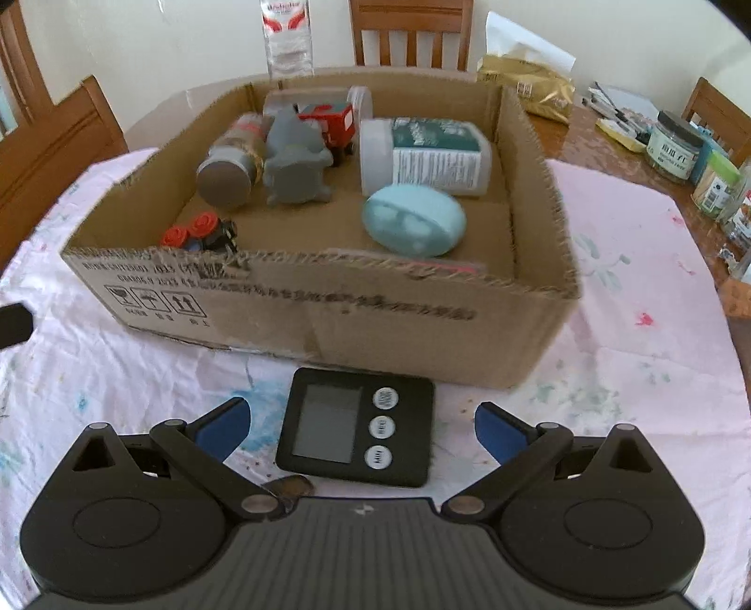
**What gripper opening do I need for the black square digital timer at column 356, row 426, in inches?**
2.7 in

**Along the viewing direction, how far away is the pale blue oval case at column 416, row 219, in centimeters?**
17.9 cm

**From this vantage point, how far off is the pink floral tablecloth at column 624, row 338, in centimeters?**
17.2 cm

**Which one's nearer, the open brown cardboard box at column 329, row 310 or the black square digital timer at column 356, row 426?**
the open brown cardboard box

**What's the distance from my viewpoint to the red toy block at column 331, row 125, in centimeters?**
22.2 cm

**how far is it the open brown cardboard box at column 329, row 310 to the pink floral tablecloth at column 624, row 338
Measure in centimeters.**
18.0 cm

